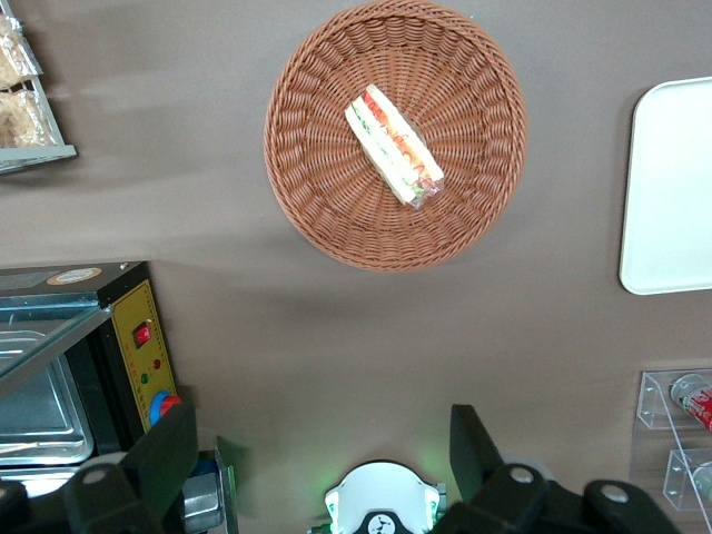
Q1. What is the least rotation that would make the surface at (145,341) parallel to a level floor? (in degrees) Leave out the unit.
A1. 90

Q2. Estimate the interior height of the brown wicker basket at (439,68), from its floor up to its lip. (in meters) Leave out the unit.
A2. 0.047

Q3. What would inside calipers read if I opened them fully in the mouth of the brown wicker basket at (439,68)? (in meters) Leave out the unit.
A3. 0.273

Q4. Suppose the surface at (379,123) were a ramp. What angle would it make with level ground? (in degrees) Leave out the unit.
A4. 44

